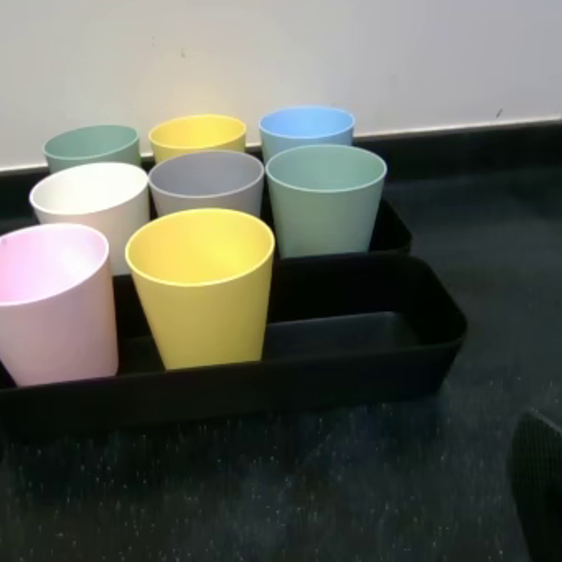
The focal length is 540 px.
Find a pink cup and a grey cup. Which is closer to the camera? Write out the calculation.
Pink cup: at (32, 282), depth ≈ 29.1 cm
Grey cup: at (203, 180), depth ≈ 36.9 cm
Depths: 29.1 < 36.9
Answer: pink cup
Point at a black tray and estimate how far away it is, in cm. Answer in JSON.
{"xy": [365, 333], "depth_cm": 32.6}
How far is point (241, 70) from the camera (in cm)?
44.5
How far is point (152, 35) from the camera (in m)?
0.434
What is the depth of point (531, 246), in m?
0.398
